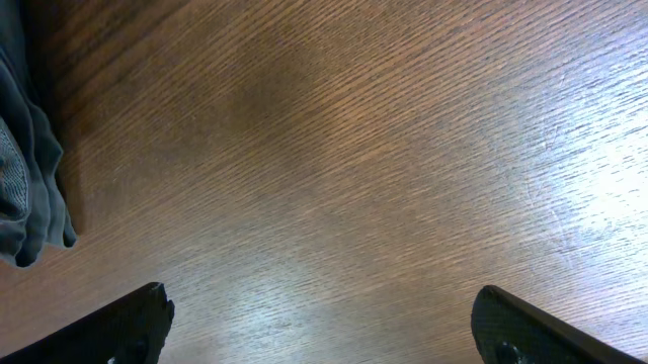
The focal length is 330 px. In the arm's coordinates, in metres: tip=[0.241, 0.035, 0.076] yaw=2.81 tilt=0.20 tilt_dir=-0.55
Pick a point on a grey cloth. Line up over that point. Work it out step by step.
Grey cloth: at (34, 216)
Spot straight below the gripper: (354, 184)
Error right in the picture: about -0.211 m
Error up in the picture: about -0.038 m
Picture right, in the arm's axes = (cos(yaw), sin(yaw)) = (cos(2.81), sin(2.81)) = (-0.946, 0.326)
Picture up, in the arm's axes = (-sin(yaw), cos(yaw)) = (-0.326, -0.946)
Move = error right * picture right + error up * picture up = -0.211 * (-0.946, 0.326) + (-0.038) * (-0.326, -0.946) = (0.212, -0.033) m
Target = tip + move = (0.241, 0.035) + (0.212, -0.033) = (0.453, 0.002) m
Length of the move = sqrt(0.212^2 + (-0.033)^2) = 0.215 m
Lined up before moving (within 0.02 m)? 0.215 >= 0.02, so no
